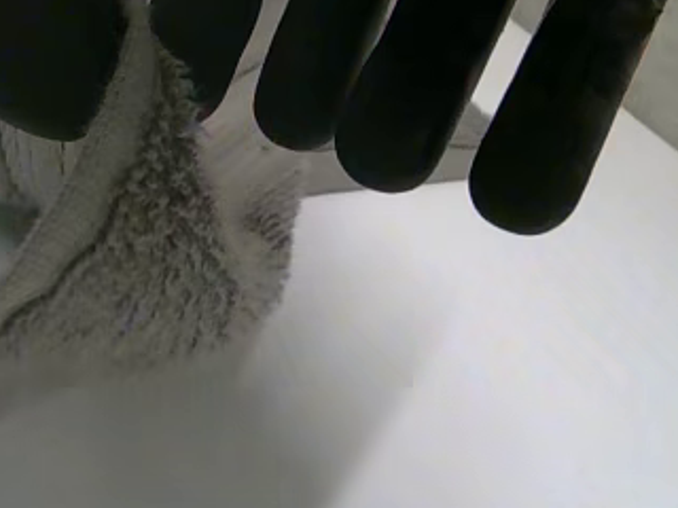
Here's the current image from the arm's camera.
> Estimate depth: point column 674, row 183. Report lengths in cm.
56.8
> Depth of point column 657, row 92 from the viewer? Report lengths in cm.
63.1
> Is it point column 643, row 307 or point column 666, row 89 that's farther from the camera?
point column 666, row 89
> Depth ordering question: point column 547, row 388 in front of point column 594, row 327 relative to the camera? Return a boolean.
True
> Point column 666, row 89 is how far from point column 594, row 327? Report lengths in cm.
36.2
